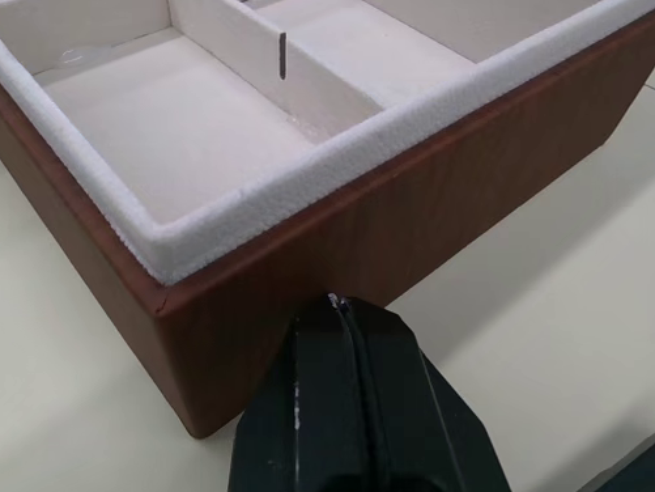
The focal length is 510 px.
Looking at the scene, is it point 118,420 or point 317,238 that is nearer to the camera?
point 317,238

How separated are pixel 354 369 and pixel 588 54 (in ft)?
0.33

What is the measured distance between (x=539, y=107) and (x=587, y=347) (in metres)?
0.06

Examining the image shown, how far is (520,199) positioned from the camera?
0.516ft

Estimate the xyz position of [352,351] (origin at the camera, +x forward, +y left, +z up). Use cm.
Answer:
(7.3, -0.3, -1.5)

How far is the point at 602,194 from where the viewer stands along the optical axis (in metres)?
0.17

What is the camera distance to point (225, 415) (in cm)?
11.0

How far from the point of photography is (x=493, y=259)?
147 mm

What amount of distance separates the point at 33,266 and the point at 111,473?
2.48 inches

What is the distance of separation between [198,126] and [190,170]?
0.070 feet

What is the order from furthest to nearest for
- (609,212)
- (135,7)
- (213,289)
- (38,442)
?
(135,7), (609,212), (38,442), (213,289)

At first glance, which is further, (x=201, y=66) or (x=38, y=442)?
(x=201, y=66)

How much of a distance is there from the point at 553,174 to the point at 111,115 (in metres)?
0.14

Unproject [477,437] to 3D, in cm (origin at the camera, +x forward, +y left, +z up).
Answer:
(6.4, -1.9, -2.4)

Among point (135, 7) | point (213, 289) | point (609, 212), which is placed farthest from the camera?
point (135, 7)

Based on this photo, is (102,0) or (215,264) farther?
(102,0)

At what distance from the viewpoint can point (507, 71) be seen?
0.10 m

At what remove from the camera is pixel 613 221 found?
0.16 m

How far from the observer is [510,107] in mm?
107

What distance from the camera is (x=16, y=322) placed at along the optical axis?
123 millimetres

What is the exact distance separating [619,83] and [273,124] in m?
0.10

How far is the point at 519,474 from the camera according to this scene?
10.8 centimetres

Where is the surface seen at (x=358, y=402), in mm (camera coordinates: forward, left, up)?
(63, -4, -19)
